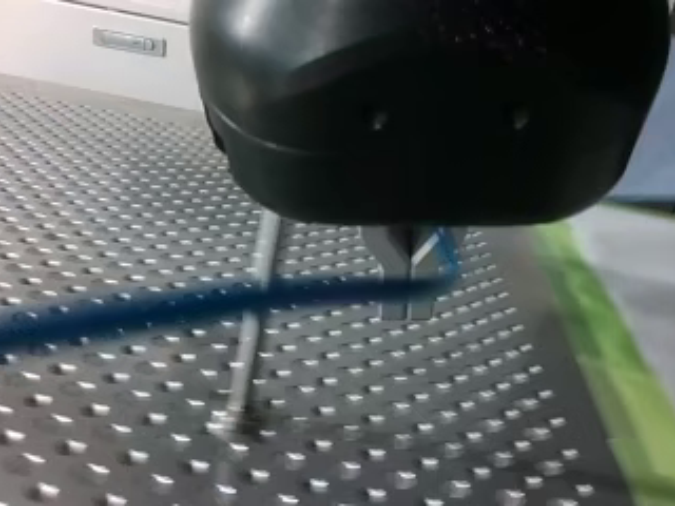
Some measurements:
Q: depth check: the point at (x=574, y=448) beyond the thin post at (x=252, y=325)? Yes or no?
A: Yes
